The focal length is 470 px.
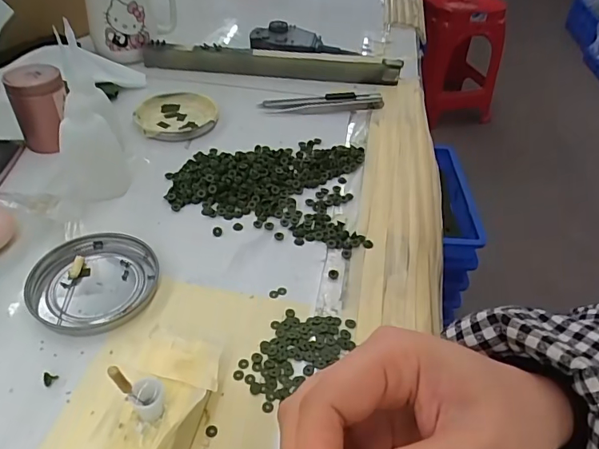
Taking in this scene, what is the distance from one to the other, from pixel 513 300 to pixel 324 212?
1.704m

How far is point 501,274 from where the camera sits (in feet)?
5.815

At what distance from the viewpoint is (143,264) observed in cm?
31.6

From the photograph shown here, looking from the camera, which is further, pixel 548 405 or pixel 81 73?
pixel 81 73

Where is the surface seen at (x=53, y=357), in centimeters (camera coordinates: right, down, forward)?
(-14.0, 7.6, 26.2)

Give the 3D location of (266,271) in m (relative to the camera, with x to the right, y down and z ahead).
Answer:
(-0.022, 0.032, 0.319)

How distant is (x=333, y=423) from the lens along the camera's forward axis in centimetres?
16.2

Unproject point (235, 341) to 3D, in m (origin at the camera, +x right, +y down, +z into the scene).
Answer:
(-0.038, 0.070, 0.277)

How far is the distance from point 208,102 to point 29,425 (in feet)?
1.102

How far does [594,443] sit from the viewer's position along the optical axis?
19.5 centimetres

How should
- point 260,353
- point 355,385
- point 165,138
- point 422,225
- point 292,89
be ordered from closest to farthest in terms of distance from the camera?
point 355,385 < point 260,353 < point 422,225 < point 165,138 < point 292,89

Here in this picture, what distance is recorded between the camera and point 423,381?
0.179 metres

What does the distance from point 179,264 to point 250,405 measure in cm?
11.6

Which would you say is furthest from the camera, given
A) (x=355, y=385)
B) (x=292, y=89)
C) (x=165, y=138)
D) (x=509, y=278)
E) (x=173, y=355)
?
(x=509, y=278)

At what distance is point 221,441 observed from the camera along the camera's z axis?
23.5 centimetres

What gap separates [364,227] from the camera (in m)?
0.350

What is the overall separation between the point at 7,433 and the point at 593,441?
0.270m

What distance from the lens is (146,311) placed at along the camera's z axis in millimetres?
289

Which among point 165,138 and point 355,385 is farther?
point 165,138

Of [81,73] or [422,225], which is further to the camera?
[81,73]

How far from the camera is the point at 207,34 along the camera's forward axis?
3.788ft

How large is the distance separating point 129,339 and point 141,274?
52 millimetres

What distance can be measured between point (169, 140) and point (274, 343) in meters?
0.245
